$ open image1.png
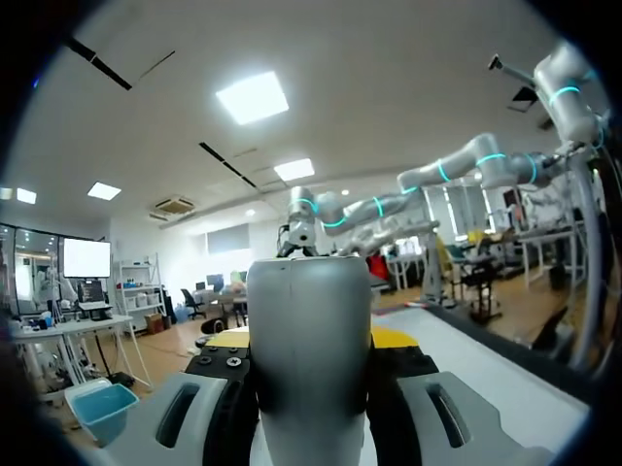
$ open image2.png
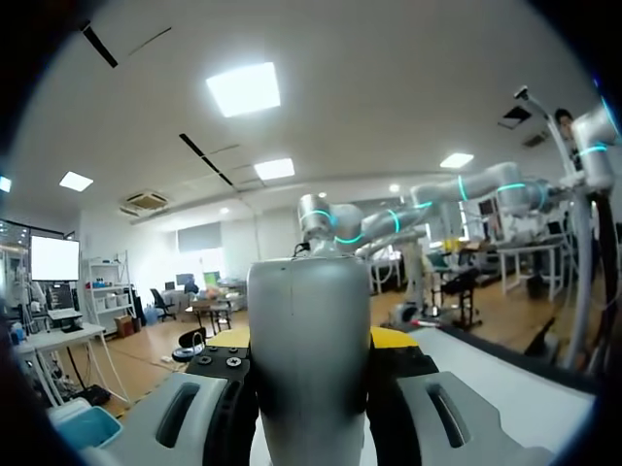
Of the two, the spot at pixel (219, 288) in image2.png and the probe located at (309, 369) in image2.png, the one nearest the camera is the probe located at (309, 369) in image2.png.
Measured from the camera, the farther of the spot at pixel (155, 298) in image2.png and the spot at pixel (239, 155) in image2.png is the spot at pixel (155, 298) in image2.png.
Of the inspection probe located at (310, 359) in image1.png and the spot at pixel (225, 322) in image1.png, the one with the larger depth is the spot at pixel (225, 322) in image1.png.
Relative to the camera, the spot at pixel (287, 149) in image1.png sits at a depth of 2.77 m.
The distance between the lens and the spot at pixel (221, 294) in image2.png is 2.06 m.
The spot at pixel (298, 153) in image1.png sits 2.91 m from the camera.
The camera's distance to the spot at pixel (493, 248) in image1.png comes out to 1.73 m.
